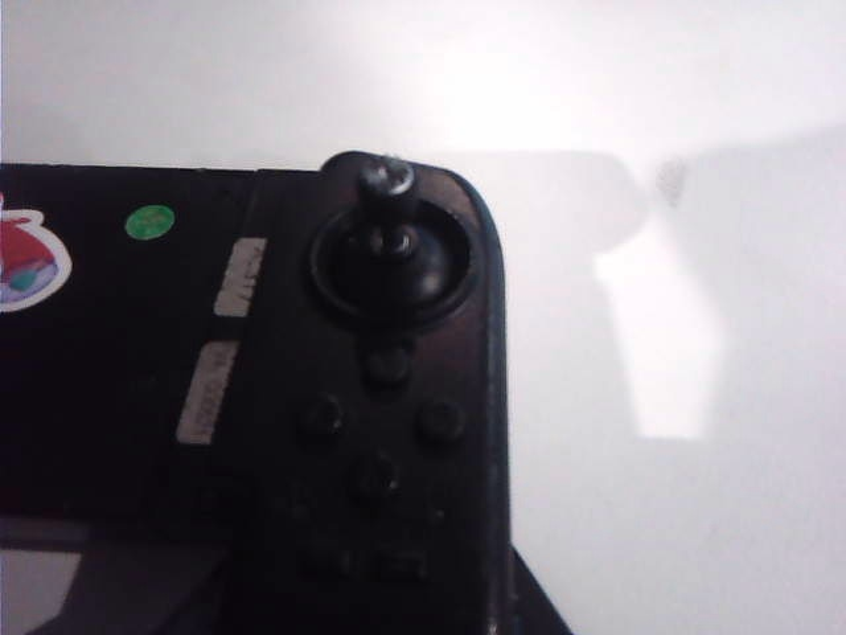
(1) Should a centred tool travel away from or towards the left side of the frame to grab the remote control at [254, 360]?
Solution: towards
(2) Suppose the planner mirrors the frame horizontally. Which side, left or right, holds the remote control at [254, 360]?
Solution: right
(3) To make space for a caption beside the red-and-white cartoon sticker at [33, 254], away from the pale sticker at [201, 410], should the image be padded on the right or left edge?
Solution: left
(4) To make the pale sticker at [201, 410]'s bounding box enclose the red-and-white cartoon sticker at [33, 254] as well, do you extend it on the right or left side?
Solution: left
